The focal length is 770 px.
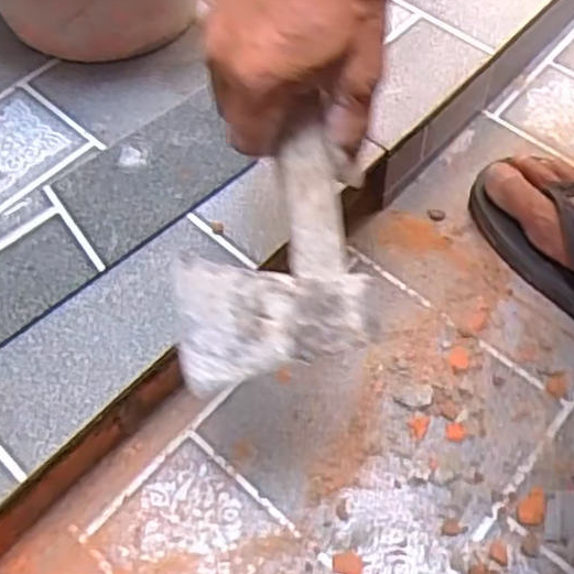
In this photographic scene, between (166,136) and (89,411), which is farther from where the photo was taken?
(166,136)

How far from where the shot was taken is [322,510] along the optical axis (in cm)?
55.3

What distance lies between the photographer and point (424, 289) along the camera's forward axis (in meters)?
0.635

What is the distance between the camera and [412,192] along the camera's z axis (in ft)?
2.248

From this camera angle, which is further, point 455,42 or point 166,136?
point 455,42

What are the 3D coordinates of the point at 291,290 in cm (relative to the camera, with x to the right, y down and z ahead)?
(0.2, 0.1, 40.8)

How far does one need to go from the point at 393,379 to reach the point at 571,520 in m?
0.250

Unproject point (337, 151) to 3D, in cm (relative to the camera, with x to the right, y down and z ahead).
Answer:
(2.6, -7.1, 39.5)

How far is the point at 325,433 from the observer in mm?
584

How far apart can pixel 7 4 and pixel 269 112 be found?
0.386 m

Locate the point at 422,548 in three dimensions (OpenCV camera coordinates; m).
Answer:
(0.091, 0.172, 0.539)

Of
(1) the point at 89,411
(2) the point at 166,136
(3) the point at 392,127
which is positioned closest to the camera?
(1) the point at 89,411

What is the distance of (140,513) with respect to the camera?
55.7 cm

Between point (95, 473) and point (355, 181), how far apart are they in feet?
0.979

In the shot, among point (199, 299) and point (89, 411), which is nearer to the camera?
point (199, 299)

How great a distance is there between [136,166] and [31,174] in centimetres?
10.7

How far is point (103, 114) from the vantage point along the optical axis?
639mm

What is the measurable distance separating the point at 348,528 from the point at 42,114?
1.328ft

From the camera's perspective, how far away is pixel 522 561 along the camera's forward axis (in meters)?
0.529

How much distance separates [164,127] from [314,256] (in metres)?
0.218

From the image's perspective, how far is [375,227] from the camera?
66.4cm

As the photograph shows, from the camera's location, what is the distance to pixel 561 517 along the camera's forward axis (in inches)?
14.04

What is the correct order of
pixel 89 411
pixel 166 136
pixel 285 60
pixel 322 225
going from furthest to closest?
pixel 166 136, pixel 89 411, pixel 322 225, pixel 285 60
